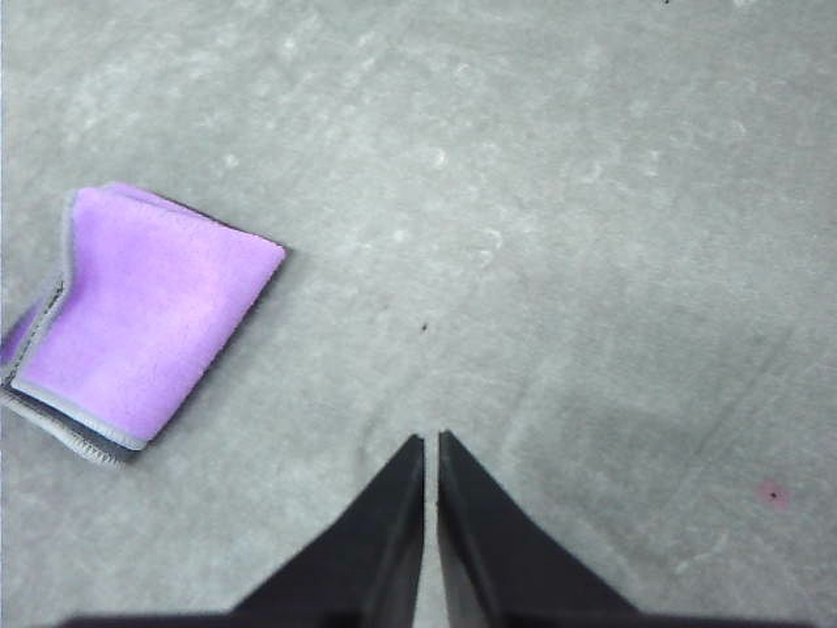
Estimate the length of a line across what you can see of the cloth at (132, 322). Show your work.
True size: about 13.6 cm
Edge pixels: (72, 450), (186, 208)
Size in the image = sqrt((186 - 72)^2 + (450 - 208)^2) = 268 px
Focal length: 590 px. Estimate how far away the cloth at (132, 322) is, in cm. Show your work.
Depth = focal length * true size / size in the image = 590 * 13.6 / 268 = 29.9 cm
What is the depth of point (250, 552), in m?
0.255
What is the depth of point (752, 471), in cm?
22.9
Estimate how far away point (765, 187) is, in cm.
27.9
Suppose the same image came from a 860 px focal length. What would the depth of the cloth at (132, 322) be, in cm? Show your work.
Depth = focal length * true size / size in the image = 860 * 13.6 / 268 = 43.6 cm
